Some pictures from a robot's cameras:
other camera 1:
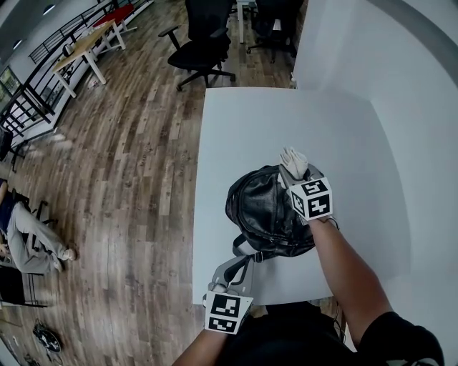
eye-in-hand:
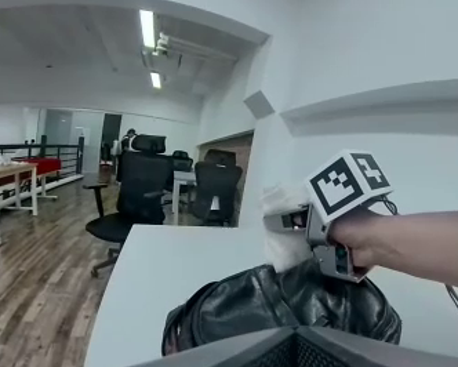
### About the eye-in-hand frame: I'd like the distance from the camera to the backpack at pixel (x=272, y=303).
Roughly 0.304 m.

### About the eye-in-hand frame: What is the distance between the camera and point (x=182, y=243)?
0.660 m or so.

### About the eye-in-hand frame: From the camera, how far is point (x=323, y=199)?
Roughly 0.222 m from the viewpoint.

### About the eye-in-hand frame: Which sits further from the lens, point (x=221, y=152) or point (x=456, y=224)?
Point (x=221, y=152) is further.

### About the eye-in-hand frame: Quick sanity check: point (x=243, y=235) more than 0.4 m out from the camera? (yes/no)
Yes

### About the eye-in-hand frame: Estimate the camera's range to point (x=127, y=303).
Roughly 0.356 m from the viewpoint.

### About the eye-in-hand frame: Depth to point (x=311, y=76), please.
1.262 m or so.

